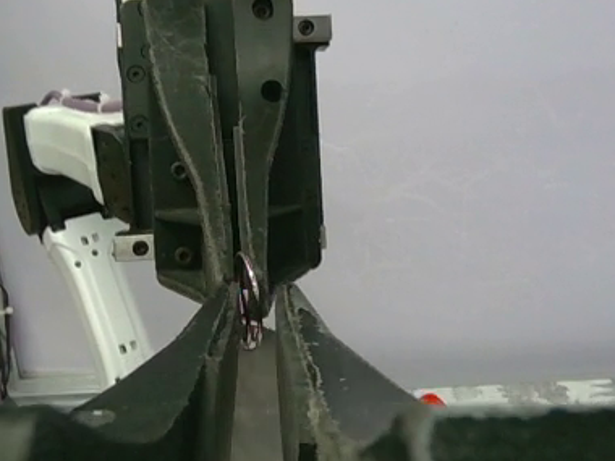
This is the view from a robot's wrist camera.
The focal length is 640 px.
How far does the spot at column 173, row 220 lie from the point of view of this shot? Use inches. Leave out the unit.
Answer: 8.5
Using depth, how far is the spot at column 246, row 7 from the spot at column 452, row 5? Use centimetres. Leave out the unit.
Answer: 60.0
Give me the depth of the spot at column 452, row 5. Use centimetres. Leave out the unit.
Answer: 74.9
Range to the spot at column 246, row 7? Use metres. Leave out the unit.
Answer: 0.212
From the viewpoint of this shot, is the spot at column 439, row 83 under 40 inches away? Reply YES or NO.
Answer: YES
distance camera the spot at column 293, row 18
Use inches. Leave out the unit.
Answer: 8.6
